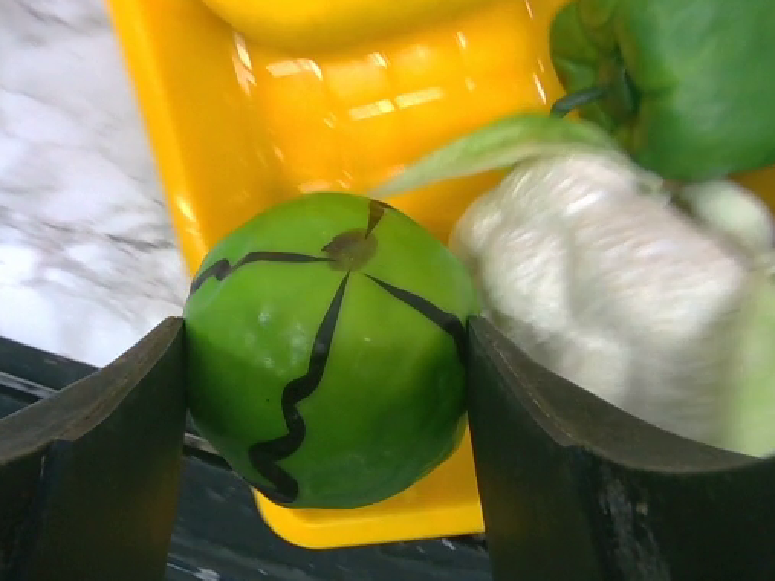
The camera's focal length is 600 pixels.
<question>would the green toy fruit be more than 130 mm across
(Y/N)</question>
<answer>N</answer>
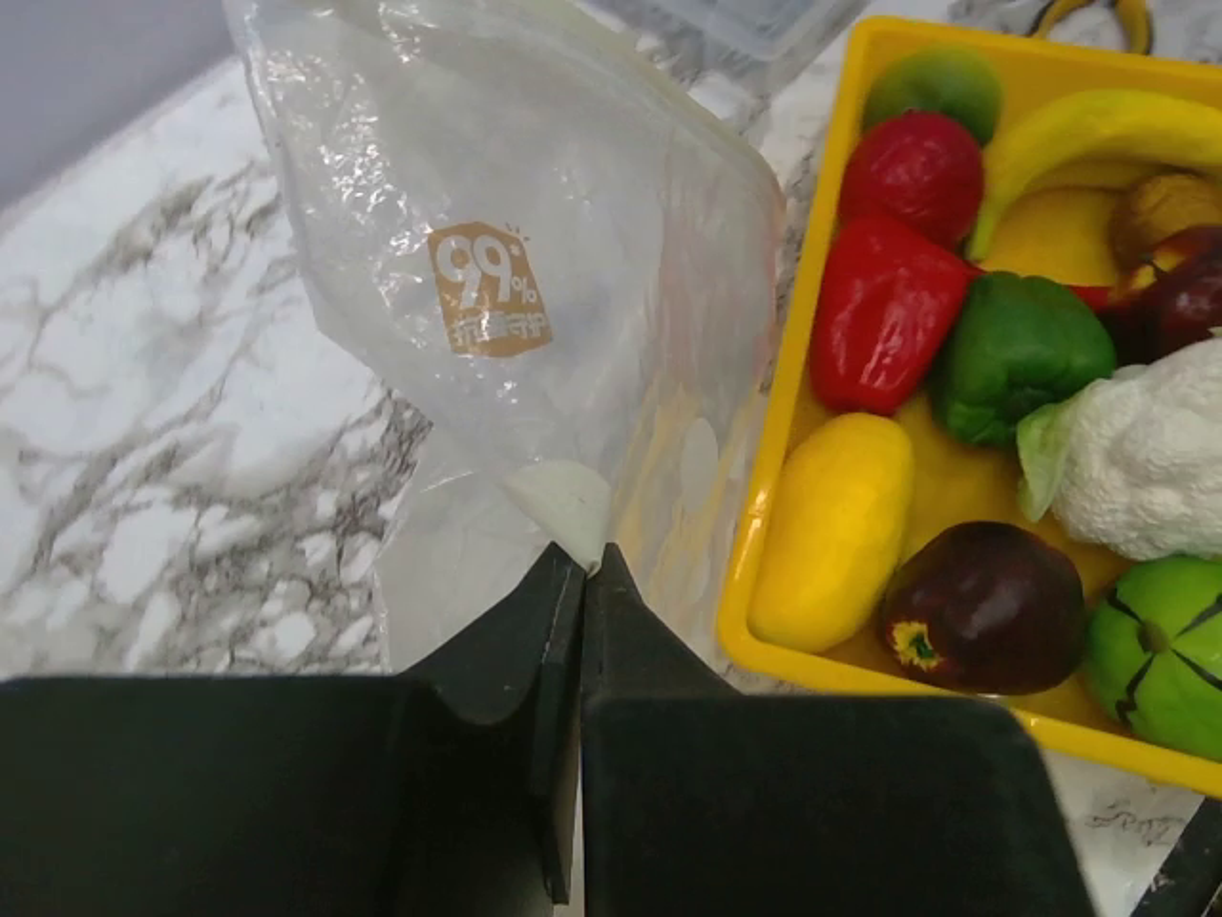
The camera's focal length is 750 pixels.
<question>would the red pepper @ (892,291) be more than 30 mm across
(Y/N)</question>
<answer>Y</answer>
